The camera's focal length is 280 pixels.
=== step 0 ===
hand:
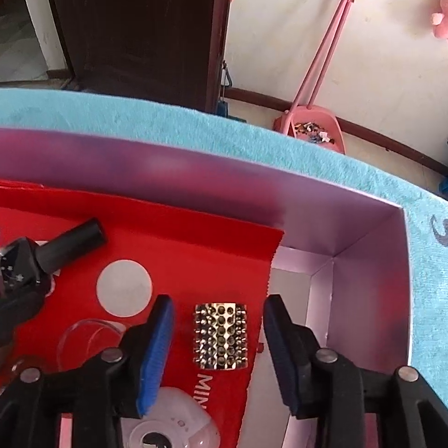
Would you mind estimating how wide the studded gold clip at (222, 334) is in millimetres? 23
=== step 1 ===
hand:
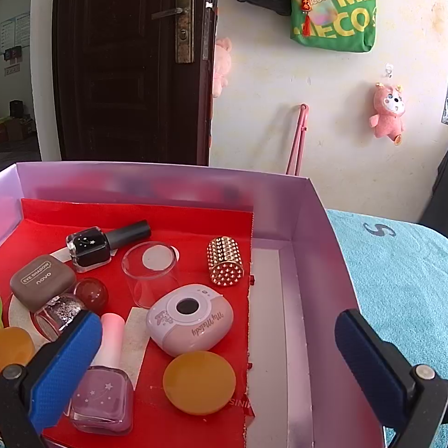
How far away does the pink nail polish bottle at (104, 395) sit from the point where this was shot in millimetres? 117
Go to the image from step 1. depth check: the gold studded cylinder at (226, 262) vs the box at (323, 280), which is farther gold studded cylinder
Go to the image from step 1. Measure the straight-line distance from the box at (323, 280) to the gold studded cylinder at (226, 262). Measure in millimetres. 70
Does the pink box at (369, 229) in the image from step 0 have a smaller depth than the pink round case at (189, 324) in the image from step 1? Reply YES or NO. YES
